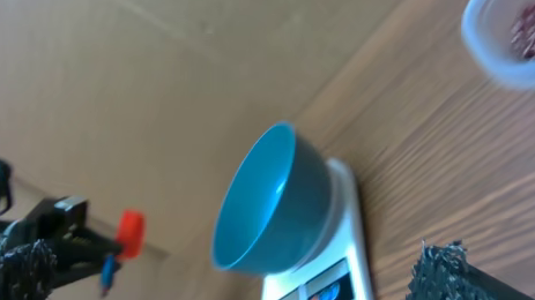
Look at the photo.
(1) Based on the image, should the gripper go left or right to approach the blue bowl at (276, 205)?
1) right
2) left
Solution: 1) right
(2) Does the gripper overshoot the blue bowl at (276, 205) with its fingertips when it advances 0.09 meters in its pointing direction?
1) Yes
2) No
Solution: 2) No
